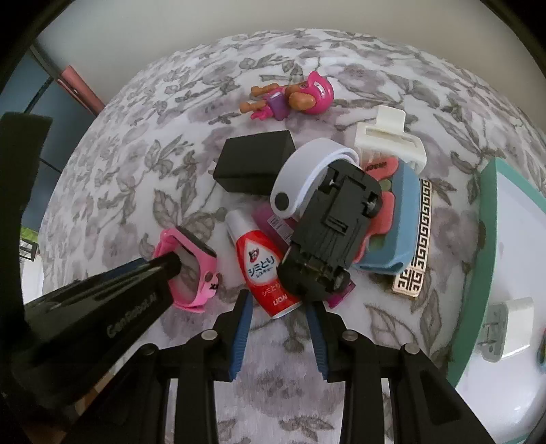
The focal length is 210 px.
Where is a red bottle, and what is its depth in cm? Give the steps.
Location: (258, 256)
Edges: (241, 269), (281, 253)
Apparent size = √((281 - 241)² + (269 - 253)²) = 43 px
Real size ≈ 2.7 cm
Depth = focal length · real size / apparent size = 210 · 2.7 / 43 = 13.2 cm
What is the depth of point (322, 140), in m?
0.11
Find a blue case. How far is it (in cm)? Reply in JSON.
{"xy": [397, 252], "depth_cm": 9.1}
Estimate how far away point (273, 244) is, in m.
0.13
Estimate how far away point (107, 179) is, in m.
0.23
